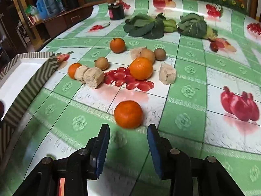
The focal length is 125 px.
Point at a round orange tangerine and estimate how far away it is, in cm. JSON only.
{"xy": [128, 113], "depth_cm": 13.0}
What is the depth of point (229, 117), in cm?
12.9
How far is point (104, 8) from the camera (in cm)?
49.0
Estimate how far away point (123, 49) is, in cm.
24.0
